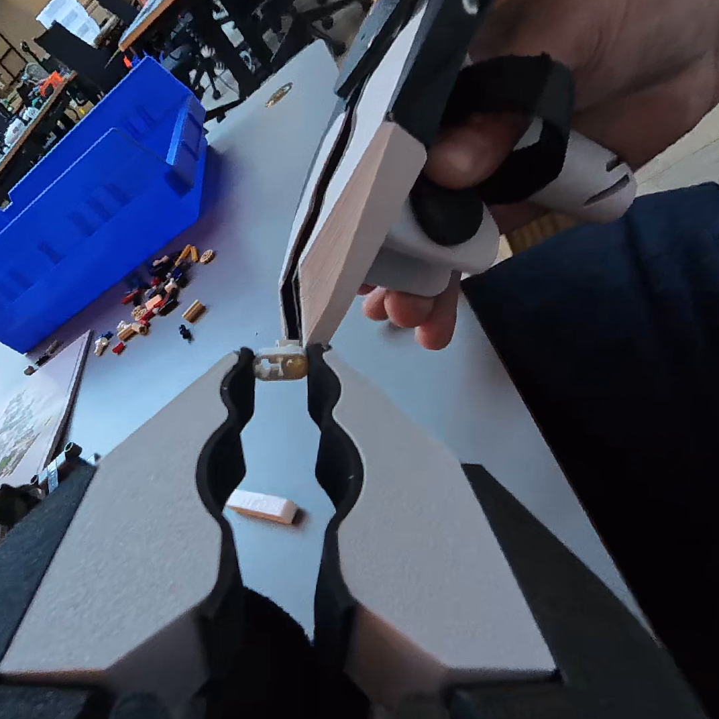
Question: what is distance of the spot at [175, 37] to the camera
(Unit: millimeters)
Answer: approximately 3170 millimeters

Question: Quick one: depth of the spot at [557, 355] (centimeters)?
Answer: approximately 32.6 centimeters

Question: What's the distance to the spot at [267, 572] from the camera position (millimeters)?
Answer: approximately 203 millimeters

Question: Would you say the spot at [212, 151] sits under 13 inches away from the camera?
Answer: no

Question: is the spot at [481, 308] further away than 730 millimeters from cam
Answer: no

